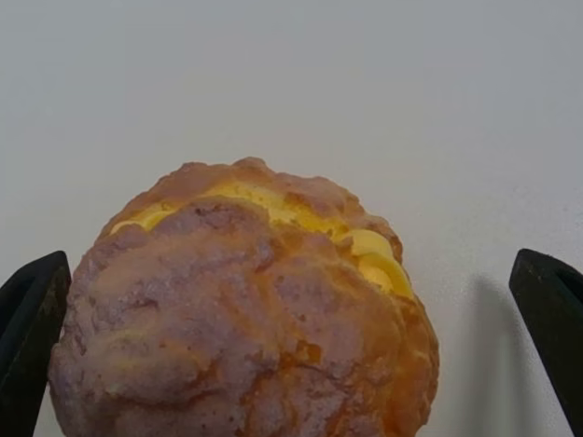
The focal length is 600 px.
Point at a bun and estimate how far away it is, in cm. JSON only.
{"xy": [244, 357], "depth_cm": 8.4}
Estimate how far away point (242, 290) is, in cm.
8.8
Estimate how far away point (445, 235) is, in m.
0.14
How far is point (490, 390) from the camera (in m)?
0.13
